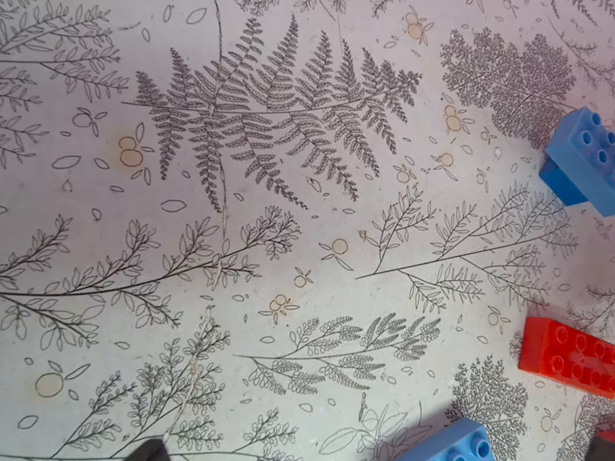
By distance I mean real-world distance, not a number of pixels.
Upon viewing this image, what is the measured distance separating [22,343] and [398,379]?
167 millimetres

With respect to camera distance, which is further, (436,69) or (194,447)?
(436,69)

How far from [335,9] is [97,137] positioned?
0.461 feet

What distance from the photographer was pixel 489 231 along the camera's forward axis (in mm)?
257

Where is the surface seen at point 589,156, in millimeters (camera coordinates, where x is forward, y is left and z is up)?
(234, -172, 42)

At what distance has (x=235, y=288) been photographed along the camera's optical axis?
21.6 cm

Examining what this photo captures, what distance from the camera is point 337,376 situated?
0.223 meters

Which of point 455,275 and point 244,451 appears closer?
point 244,451

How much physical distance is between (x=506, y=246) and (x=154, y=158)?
20.7cm

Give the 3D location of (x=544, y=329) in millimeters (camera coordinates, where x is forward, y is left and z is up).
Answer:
(240, -144, -57)

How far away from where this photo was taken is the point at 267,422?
0.697ft

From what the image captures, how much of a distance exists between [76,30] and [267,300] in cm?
14.5

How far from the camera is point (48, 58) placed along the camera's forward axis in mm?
209

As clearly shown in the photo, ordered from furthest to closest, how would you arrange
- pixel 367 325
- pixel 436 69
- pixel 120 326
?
1. pixel 436 69
2. pixel 367 325
3. pixel 120 326

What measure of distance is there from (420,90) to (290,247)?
123 millimetres

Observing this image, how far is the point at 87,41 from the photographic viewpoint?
214 mm

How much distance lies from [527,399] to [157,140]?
0.249 m

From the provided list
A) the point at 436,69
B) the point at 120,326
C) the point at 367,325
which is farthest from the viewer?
the point at 436,69

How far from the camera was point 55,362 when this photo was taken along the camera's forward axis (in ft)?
0.644

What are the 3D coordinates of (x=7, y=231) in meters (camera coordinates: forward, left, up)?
(0.198, 0.117, 0.001)

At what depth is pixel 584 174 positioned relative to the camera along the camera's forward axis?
24.1cm

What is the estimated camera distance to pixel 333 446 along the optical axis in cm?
21.9

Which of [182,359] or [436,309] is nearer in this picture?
[182,359]
